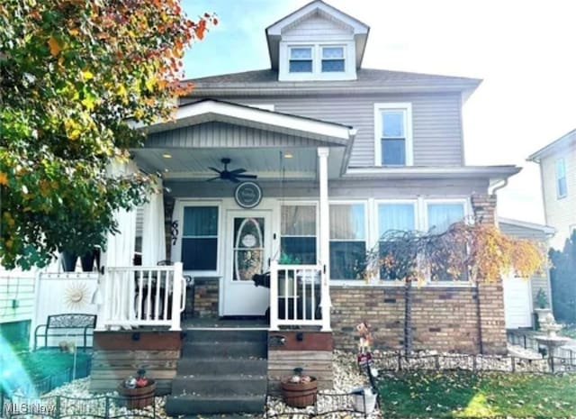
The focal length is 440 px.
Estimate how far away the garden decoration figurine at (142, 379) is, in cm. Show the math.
Edges: (141, 368), (141, 387)
Real span ≈ 23.2 cm
Span in the image = 387 − 368 = 19 px
Depth = focal length × real span / span in the image = 440 × 23.2 / 19 = 537.3 cm
